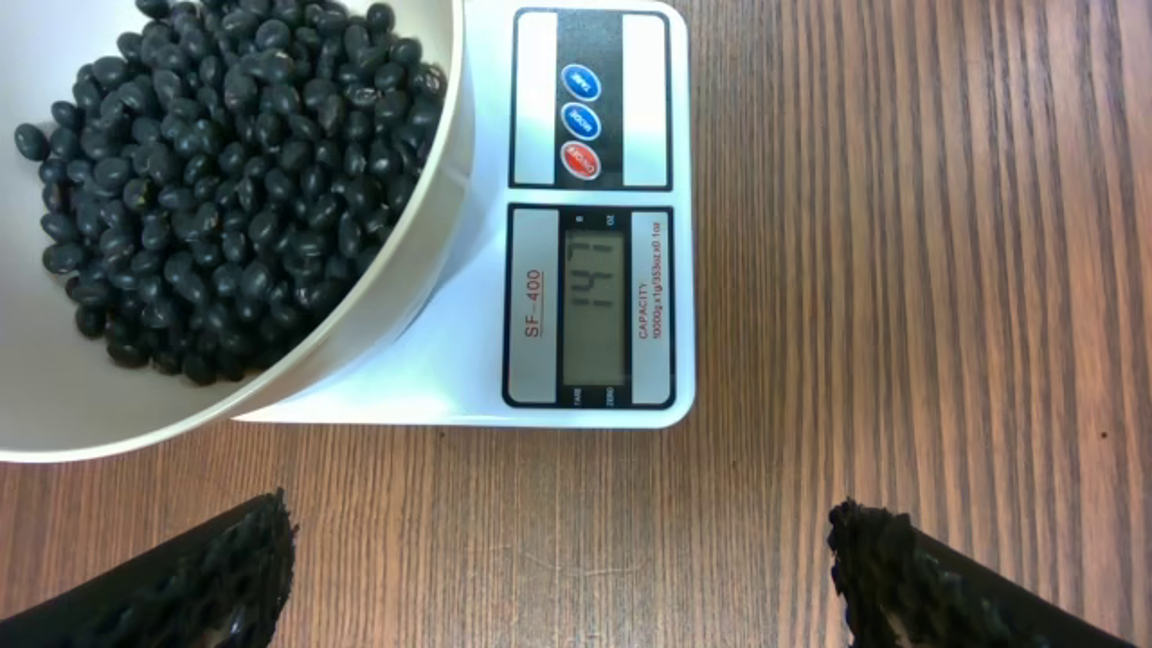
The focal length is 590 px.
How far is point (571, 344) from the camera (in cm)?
19.1
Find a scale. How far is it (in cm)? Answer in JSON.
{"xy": [546, 342], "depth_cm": 19.1}
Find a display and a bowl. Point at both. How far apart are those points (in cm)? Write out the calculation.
Display: at (594, 249), depth ≈ 19.6 cm
Bowl: at (85, 407), depth ≈ 14.6 cm
Difference in the image plane ≈ 13.8 cm
Depth difference = 19.6 - 14.6 = 5.0 cm
Straight-line distance = √(difference in the image plane² + depth difference²) = √(13.8² + 5.0²) = 14.7 cm
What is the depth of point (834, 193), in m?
0.211
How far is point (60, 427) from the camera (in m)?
0.130
